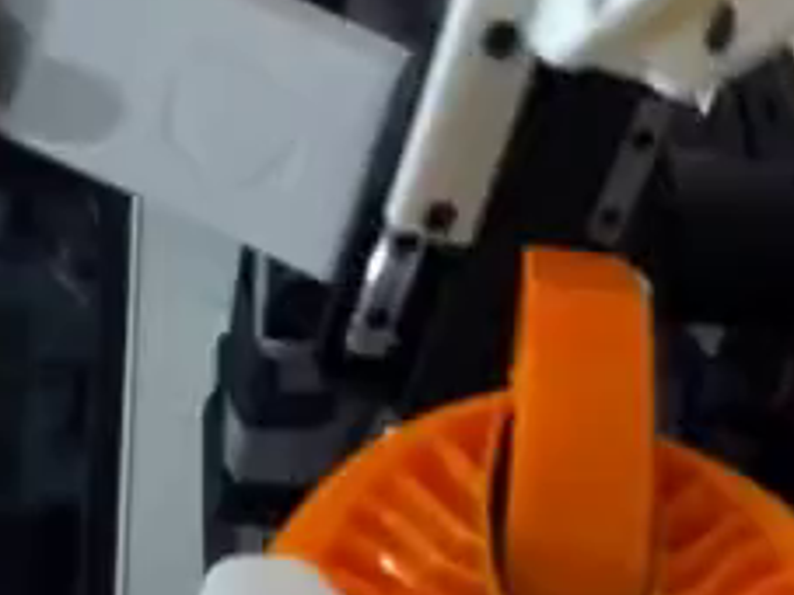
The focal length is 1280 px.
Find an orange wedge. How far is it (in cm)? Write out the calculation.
Pixel: (582, 442)
Endpoints: (510, 445), (653, 450)
Span in pixels = √((653 − 510)² + (450 − 445)²) = 143 px
Real span ≈ 2.0 cm
Distance from the camera = focal length × real span / span in pixels = 1280 × 2.0 / 143 = 17.9 cm
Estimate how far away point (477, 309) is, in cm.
28.9
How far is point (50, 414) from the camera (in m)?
3.527
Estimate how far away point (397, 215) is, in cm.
27.3
